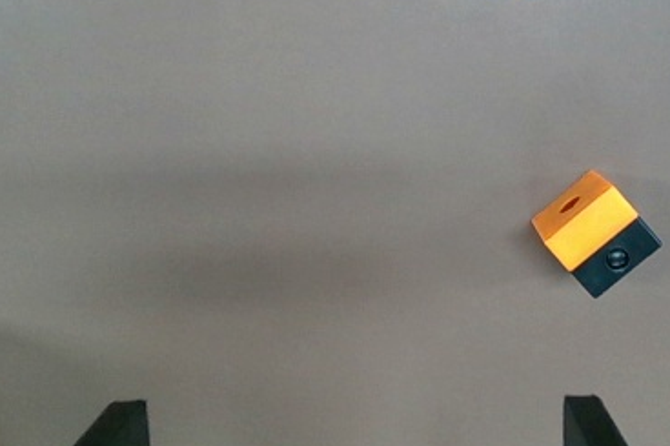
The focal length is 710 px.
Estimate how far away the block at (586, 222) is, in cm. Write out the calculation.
True size ≈ 8.5 cm
Endpoints: (563, 194), (627, 271)
Size in pixels = √((627 - 563)² + (271 - 194)²) = 100 px
Depth = focal length × true size / size in pixels = 710 × 8.5 / 100 = 60.4 cm
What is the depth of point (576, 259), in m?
0.563
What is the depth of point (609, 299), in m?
0.644
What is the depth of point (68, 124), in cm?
63.6
